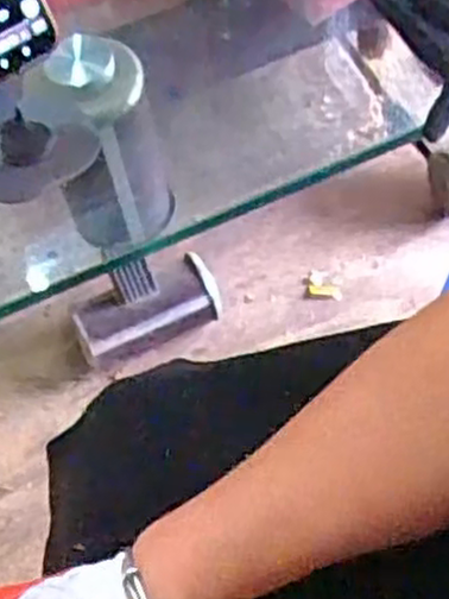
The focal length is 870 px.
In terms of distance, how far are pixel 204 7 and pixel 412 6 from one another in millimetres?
420

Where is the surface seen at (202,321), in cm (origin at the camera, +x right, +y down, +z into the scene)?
(-2.5, 2.7, 100.9)

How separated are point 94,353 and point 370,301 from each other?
1.075ft

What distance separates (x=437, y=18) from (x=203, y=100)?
1.774 feet

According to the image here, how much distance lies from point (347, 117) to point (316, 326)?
0.311 meters

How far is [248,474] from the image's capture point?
1.340ft

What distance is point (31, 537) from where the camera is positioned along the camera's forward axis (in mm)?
914

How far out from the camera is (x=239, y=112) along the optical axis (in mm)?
1211

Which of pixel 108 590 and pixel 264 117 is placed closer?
pixel 108 590

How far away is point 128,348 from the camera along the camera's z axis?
100.5 cm

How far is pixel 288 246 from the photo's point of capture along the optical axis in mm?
1072

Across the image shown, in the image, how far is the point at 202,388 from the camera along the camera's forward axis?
489 mm

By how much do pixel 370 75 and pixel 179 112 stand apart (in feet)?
0.906

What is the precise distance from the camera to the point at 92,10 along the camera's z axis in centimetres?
91.9

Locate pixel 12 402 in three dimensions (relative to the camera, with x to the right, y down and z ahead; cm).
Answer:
(-24.6, 12.1, 101.0)

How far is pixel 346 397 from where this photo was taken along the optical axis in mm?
406

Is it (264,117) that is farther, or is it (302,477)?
(264,117)

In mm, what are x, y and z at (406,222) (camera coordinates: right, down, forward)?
(219, -90, 1057)

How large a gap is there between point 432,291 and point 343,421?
653 mm

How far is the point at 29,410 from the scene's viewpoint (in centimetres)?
99.7
